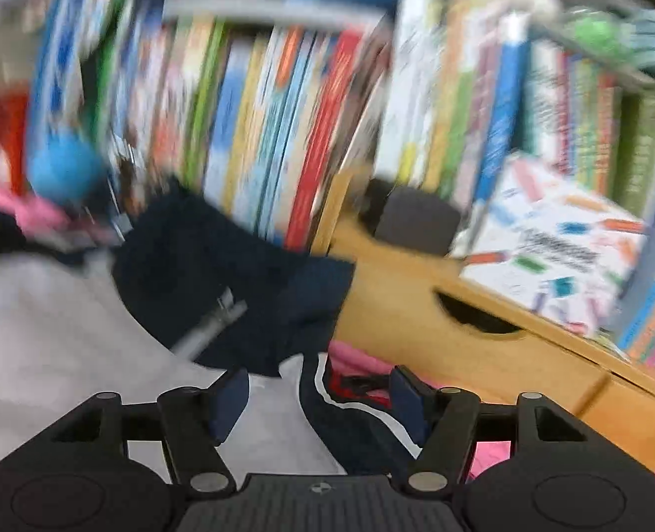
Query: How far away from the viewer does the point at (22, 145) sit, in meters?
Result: Maybe 0.301 m.
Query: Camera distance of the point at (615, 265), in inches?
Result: Close to 7.8 in.
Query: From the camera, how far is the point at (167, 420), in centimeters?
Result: Estimated at 7.3 cm.
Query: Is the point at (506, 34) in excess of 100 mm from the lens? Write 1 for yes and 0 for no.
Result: 1
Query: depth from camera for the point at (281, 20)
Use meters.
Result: Maybe 0.239 m.
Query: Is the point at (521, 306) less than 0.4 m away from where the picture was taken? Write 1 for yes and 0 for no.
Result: 1
